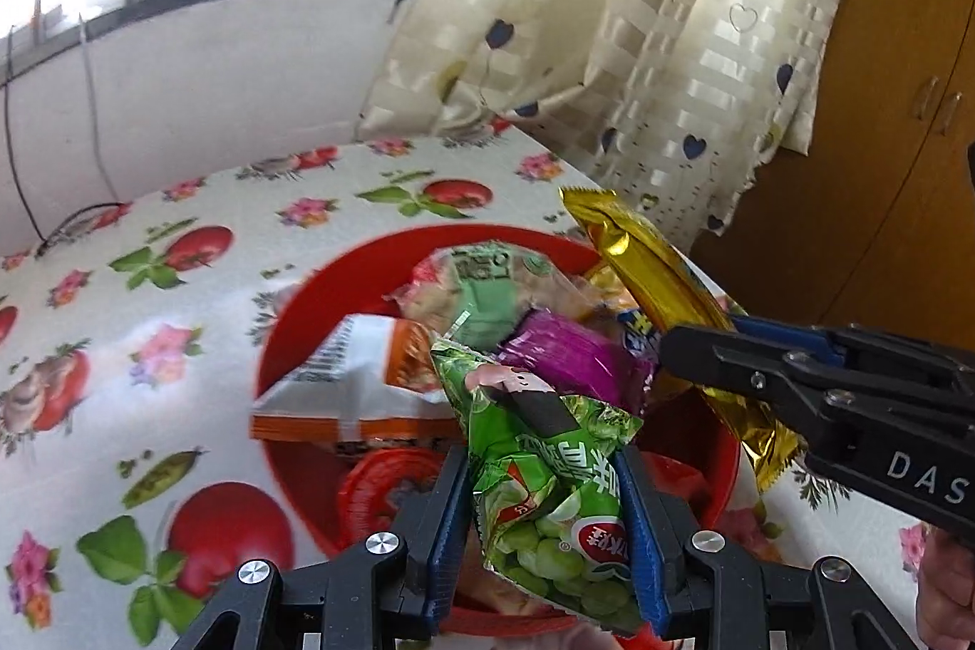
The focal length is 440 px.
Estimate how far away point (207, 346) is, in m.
0.210
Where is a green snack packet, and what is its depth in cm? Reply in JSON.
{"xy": [548, 501], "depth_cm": 9.6}
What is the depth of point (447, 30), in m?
0.398
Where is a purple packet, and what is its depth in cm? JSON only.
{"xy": [576, 360], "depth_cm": 15.9}
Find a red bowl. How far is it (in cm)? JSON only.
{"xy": [358, 283], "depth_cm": 21.4}
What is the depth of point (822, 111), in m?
0.657
